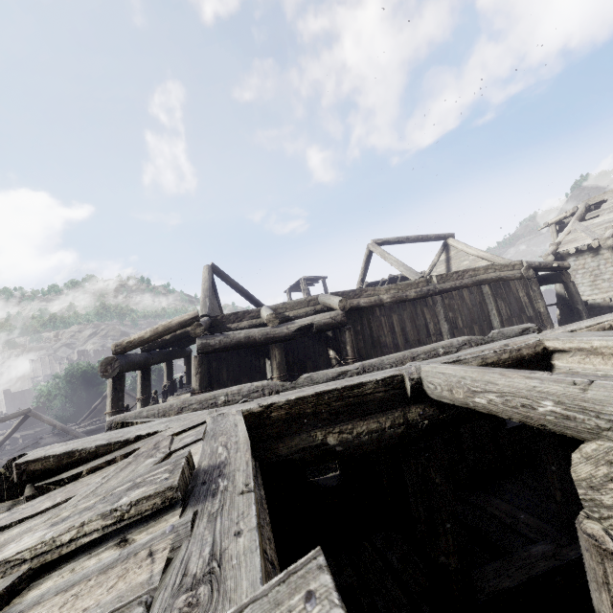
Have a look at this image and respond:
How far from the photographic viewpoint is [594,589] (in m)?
1.95

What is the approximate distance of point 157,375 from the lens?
162 feet

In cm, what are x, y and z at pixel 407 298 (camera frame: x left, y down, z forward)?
(-411, -33, 1247)

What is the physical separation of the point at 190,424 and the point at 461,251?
58.5ft

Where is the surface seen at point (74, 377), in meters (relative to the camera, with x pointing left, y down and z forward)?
(30.31, 9.31, 40.00)

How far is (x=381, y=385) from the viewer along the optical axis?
371 centimetres

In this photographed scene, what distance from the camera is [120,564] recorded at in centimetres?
126

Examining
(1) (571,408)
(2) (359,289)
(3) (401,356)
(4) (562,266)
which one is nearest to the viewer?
(1) (571,408)

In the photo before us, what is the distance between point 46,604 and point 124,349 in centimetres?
855

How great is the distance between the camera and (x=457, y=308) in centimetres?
1281

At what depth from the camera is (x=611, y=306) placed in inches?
607

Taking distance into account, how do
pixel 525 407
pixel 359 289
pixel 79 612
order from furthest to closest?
1. pixel 359 289
2. pixel 525 407
3. pixel 79 612

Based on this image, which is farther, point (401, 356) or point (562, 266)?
point (562, 266)

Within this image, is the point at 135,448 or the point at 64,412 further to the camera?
the point at 64,412

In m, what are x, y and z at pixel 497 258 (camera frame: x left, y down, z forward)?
(-9.15, -2.32, 14.68)

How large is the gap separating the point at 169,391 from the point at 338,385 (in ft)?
43.9

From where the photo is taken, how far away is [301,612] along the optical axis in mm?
559

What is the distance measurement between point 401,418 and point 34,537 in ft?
10.8

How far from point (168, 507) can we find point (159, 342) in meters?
10.5

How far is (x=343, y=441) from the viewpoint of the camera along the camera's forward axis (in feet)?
11.5

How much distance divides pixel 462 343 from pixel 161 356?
1076 cm

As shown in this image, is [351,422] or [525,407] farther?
[351,422]

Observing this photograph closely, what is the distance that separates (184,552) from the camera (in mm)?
1220
